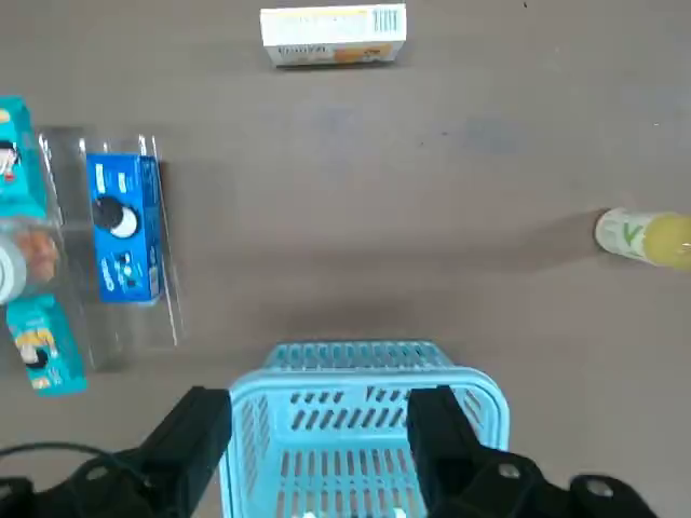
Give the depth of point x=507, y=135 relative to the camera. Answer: around 22.4 inches
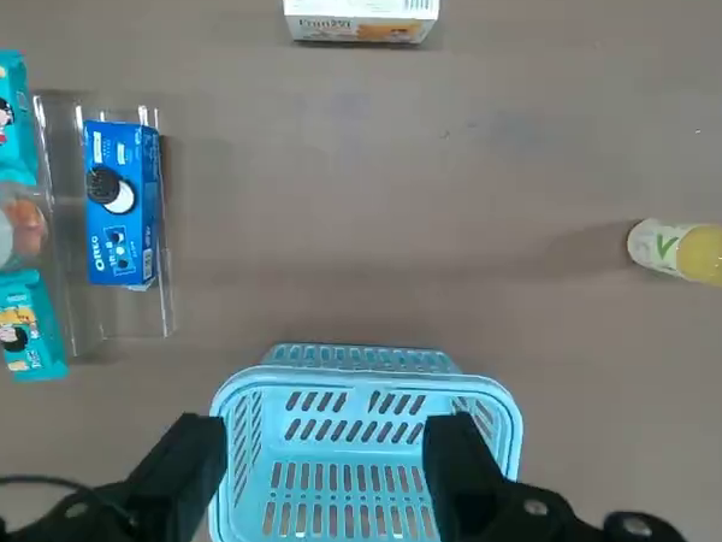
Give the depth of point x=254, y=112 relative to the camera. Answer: around 22.4 inches
